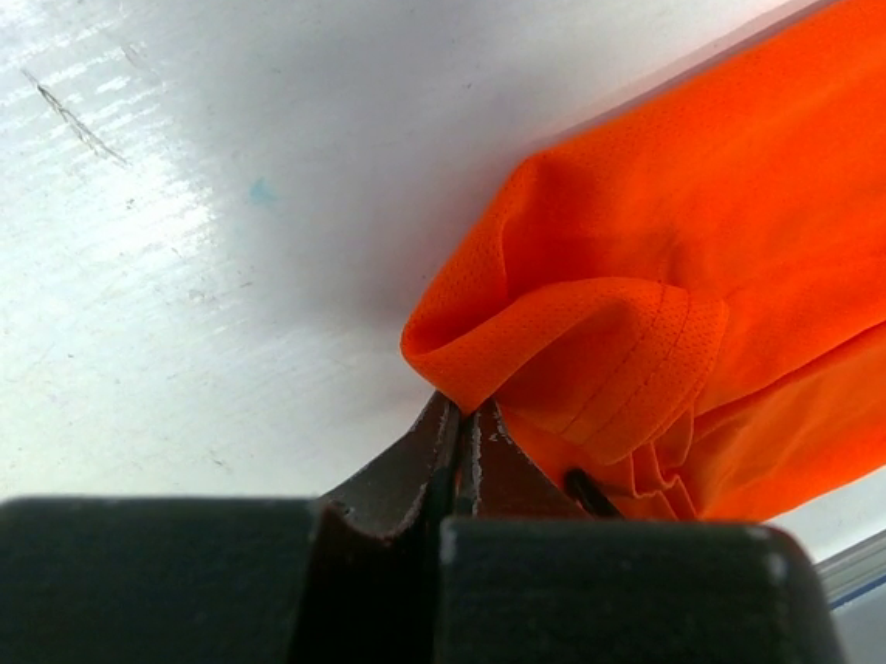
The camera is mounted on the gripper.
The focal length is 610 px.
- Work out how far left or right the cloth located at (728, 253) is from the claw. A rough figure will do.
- Right: 7 centimetres
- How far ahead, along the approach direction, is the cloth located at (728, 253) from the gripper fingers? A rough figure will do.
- Roughly 3 centimetres
